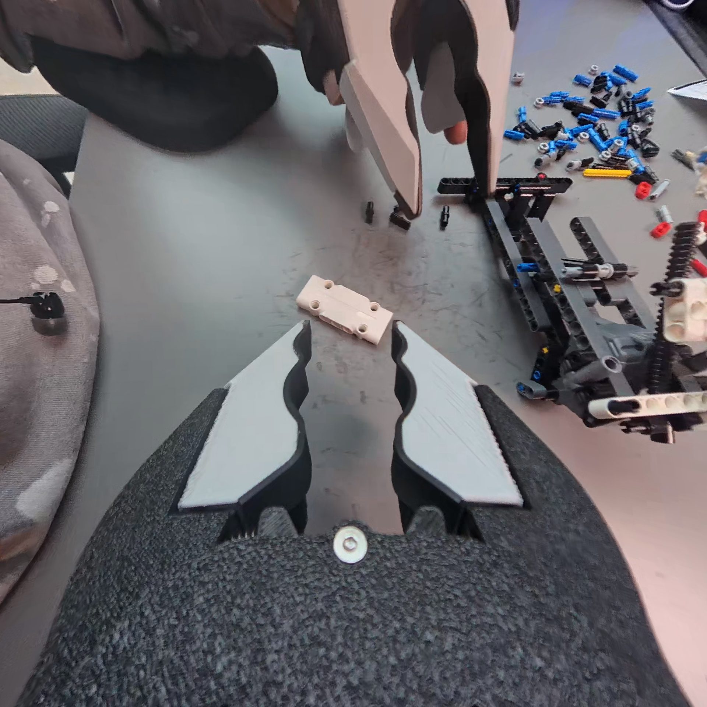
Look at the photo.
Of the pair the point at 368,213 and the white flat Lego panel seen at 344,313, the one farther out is the point at 368,213.
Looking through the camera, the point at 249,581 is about 4.7 centimetres away.
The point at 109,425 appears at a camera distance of 15.6 centimetres.
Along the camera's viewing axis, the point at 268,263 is 19.6 centimetres out.
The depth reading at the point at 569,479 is 6.7 centimetres.
